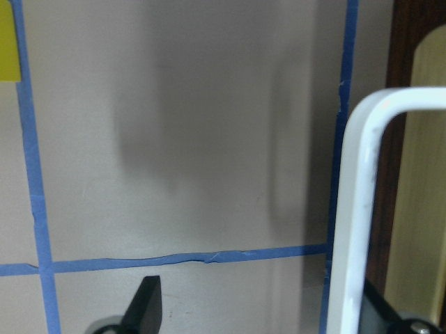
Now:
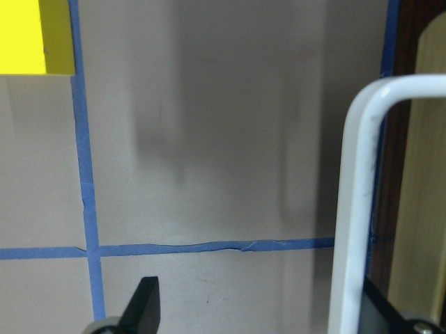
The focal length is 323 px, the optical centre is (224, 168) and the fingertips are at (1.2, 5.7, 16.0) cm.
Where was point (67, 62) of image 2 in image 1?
[10, 67]
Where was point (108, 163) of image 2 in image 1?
[60, 174]
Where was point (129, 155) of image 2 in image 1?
[82, 166]
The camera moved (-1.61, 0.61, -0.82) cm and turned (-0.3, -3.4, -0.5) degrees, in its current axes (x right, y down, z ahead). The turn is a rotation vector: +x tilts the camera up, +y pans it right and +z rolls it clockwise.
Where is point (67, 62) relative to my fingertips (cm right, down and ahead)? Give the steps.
Same point in image 1: (10, 67)
Lens distortion: small
Without the rotation = (10, 67) rotated by (0.3, 3.4, 0.5) degrees = (37, 67)
Disparity in x = 37 - 67 = -30 px
Pixels from centre = 37 - 224 = -187 px
Depth = (focal length × move right - pixels from centre × move ahead) / disparity = (323 × (-1.61) - (-187) × (-0.82)) / (-30) = (-520.03 - 153.34) / (-30) = -673.37 / (-30) = 22.4 cm
Right of the camera = (x - centre x) × depth / focal length = (67 - 224) × 22.4 / 323 = -10.9 cm
Down from the camera = (y - centre y) × depth / focal length = (62 - 168) × 22.4 / 323 = -7.4 cm
From the fingertips = (right, down, depth) - fingertips = (-10.9, -7.4, 22.4) - (1.2, 5.7, 16.0) = (-12.1, -13.1, 6.4) cm
Between the fingers? no
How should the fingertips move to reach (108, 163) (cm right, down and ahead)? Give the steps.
Same point in image 1: (60, 174)
Lens distortion: small
Without the rotation = (60, 174) rotated by (0.3, 3.4, 0.5) degrees = (83, 171)
Disparity in x = 83 - 108 = -25 px
Pixels from centre = 83 - 224 = -141 px
Depth = (focal length × move right - pixels from centre × move ahead) / disparity = (323 × (-1.61) - (-141) × (-0.82)) / (-25) = (-520.03 - 115.62) / (-25) = -635.65 / (-25) = 25.4 cm
Right of the camera = (x - centre x) × depth / focal length = (108 - 224) × 25.4 / 323 = -9.1 cm
Down from the camera = (y - centre y) × depth / focal length = (163 - 168) × 25.4 / 323 = -0.4 cm
From the fingertips = (right, down, depth) - fingertips = (-9.1, -0.4, 25.4) - (1.2, 5.7, 16.0) = (-10.3, -6.1, 9.4) cm
Between the fingers? no
